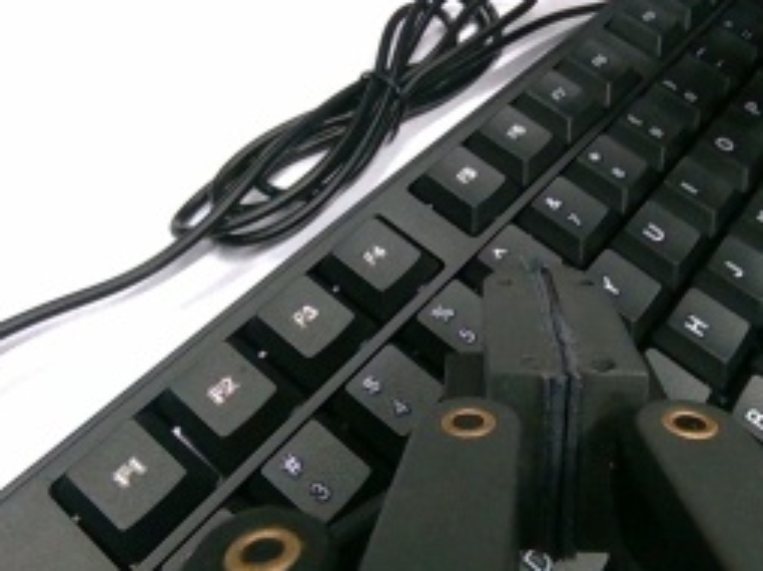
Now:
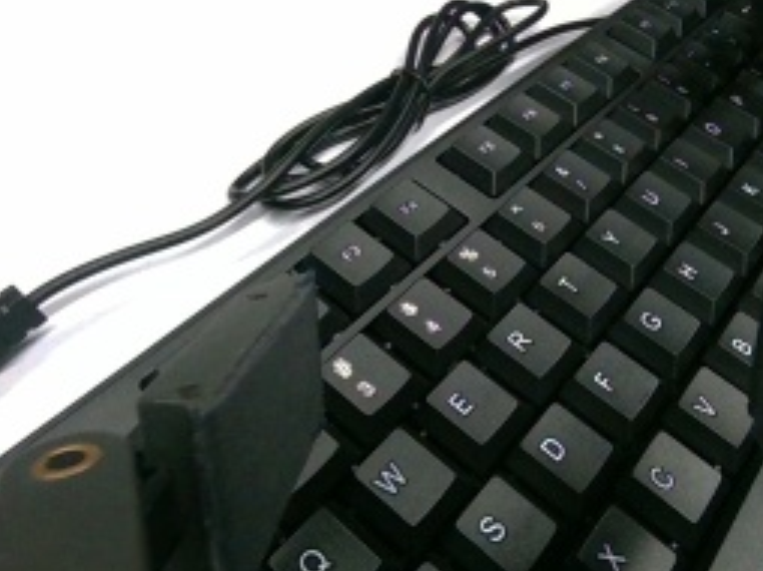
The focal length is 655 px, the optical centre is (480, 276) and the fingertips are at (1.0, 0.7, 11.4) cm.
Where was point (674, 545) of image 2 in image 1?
out of view
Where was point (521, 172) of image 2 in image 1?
[505, 204]
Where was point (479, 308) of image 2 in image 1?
[454, 377]
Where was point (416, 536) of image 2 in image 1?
out of view
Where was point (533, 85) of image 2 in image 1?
[520, 95]
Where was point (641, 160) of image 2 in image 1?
[643, 186]
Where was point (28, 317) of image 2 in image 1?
out of view
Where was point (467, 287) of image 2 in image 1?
[440, 353]
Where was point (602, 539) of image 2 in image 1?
out of view
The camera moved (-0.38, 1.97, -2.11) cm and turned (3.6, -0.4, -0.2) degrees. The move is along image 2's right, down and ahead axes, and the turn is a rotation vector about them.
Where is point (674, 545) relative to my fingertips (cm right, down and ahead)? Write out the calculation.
In image 1: out of view, so can't triangulate
Estimated depth ≈ 11.6 cm
Right of the camera = (x - centre x) · depth / focal length = (674 - 480) · 11.6 / 655 = 3.4 cm
Down from the camera = (y - centre y) · depth / focal length = (545 - 276) · 11.6 / 655 = 4.8 cm
From the fingertips = (right, down, depth) - fingertips = (3.4, 4.8, 11.6) - (1.0, 0.7, 11.4) = (2.4, 4.1, 0.2) cm
Between the fingers? no
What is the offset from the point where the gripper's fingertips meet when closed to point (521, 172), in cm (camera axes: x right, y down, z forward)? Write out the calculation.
In image 1: (505, 204)
Lens distortion: small
With the camera's turn undone = (505, 204) rotated by (-3.6, 0.4, 0.2) degrees = (510, 246)
Parallax in y = 246 - 172 = 74 px
Pixels from centre = 246 - 276 = -30 px
Depth = (focal length · move down - pixels from centre · move ahead) / parallax = (655 · 1.97 - (-30) · (-2.11)) / 74 = (1290.35 - 63.3) / 74 = 1227.05 / 74 = 16.6 cm
Right of the camera = (x - centre x) · depth / focal length = (521 - 480) · 16.6 / 655 = 1.0 cm
Down from the camera = (y - centre y) · depth / focal length = (172 - 276) · 16.6 / 655 = -2.6 cm
From the fingertips = (right, down, depth) - fingertips = (1.0, -2.6, 16.6) - (1.0, 0.7, 11.4) = (0.0, -3.3, 5.2) cm
Between the fingers? no
